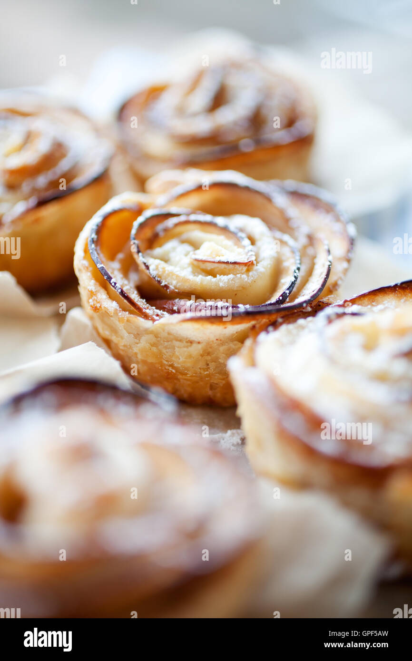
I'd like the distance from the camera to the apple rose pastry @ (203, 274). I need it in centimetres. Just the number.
24.0
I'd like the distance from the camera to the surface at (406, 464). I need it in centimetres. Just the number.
18.9
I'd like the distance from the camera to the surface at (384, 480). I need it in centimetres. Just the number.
18.9
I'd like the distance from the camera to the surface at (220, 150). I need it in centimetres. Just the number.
31.5
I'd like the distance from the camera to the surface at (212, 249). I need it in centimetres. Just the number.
24.2
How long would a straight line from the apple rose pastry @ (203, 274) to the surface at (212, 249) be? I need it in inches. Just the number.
0.3
